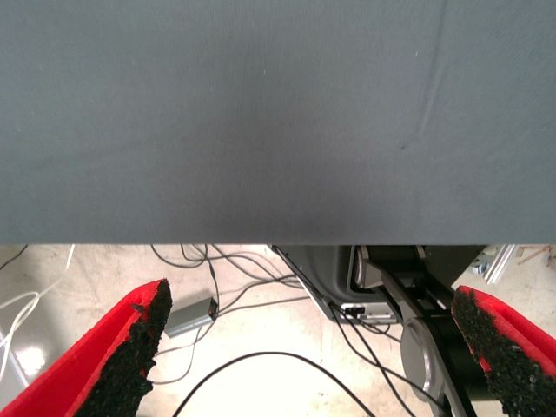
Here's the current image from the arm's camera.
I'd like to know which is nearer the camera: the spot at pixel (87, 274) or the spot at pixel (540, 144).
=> The spot at pixel (540, 144) is closer to the camera.
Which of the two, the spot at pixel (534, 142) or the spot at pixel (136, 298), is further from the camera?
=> The spot at pixel (534, 142), it's more distant.
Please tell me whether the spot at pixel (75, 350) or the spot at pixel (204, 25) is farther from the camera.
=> That's the spot at pixel (204, 25).
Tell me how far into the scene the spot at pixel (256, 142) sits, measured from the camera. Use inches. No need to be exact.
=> Approximately 7 inches.
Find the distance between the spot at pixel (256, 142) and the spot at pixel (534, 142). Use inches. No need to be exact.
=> Roughly 6 inches in a straight line.
